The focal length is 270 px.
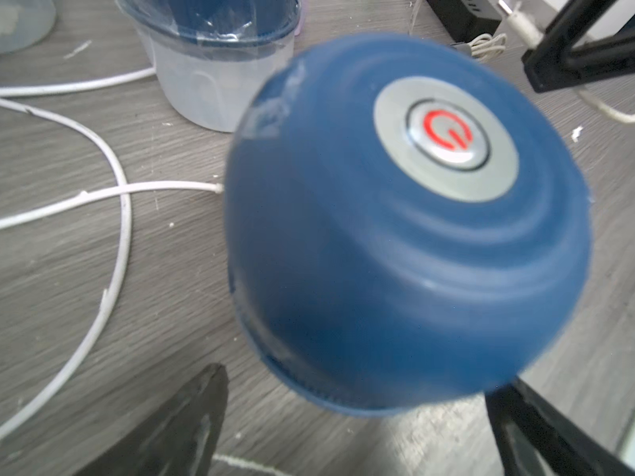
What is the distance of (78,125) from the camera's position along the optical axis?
16.9 centimetres

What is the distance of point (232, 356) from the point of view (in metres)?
0.129

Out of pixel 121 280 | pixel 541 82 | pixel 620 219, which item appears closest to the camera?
pixel 541 82

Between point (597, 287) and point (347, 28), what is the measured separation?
313 millimetres

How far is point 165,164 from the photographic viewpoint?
16.9 centimetres

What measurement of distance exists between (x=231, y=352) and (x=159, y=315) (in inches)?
1.44

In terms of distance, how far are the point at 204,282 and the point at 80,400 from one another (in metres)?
0.058

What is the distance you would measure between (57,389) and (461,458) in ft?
0.566

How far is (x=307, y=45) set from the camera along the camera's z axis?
0.247m

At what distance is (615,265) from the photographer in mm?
184

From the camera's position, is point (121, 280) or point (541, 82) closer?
point (541, 82)

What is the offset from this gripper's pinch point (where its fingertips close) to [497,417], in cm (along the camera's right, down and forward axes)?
(4.7, 0.8, -1.4)

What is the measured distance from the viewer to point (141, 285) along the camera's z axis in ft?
0.454

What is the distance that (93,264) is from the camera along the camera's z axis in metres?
0.140

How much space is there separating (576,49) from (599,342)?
16.8 cm

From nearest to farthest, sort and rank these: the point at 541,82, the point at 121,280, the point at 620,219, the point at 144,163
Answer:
the point at 541,82
the point at 121,280
the point at 144,163
the point at 620,219

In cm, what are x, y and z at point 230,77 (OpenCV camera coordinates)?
(-4.6, -8.1, 14.8)

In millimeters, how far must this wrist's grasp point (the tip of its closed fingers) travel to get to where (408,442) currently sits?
57

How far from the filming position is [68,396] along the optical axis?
118 mm

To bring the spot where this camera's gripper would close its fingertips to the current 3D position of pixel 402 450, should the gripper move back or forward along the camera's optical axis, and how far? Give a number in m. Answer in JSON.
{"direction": "forward", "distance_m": 0.024}

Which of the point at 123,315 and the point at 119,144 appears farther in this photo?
the point at 119,144

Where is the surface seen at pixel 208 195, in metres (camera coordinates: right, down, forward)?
(-0.062, -0.023, 0.164)

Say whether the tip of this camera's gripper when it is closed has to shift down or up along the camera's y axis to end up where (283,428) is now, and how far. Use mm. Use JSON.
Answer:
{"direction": "down", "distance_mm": 29}

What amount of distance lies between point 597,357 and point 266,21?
265mm

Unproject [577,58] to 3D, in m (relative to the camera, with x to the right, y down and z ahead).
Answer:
(0.107, -0.069, 0.094)

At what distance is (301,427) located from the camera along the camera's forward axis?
12.0 centimetres

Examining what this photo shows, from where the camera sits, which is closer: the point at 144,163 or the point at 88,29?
the point at 144,163
